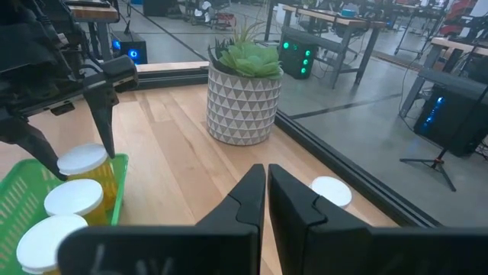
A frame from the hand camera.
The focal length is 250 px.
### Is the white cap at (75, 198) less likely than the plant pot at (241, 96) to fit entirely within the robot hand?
no

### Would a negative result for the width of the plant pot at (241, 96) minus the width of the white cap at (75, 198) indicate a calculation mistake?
yes

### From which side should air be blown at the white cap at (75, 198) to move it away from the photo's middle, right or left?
right

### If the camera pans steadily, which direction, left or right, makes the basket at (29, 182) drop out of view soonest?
right

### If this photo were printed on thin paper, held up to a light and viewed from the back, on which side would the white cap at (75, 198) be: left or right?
right

